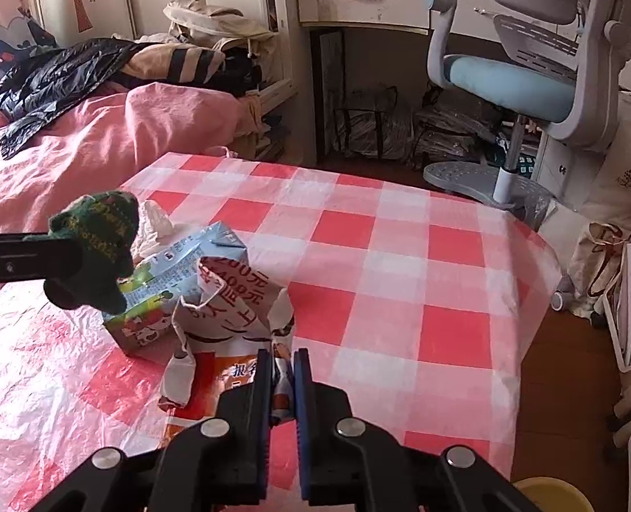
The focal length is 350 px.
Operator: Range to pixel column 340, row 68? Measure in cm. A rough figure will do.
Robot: Close to 142 centimeters.
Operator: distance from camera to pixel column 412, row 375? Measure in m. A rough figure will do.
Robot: I'd estimate 0.22 meters.
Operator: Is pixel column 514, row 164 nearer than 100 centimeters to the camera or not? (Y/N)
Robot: Y.
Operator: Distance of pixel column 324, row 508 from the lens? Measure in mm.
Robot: That's 151 millimeters.
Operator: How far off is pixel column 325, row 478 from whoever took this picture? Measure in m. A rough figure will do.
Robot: I'd estimate 0.06 meters.
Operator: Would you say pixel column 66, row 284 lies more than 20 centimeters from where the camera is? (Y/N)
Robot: N.
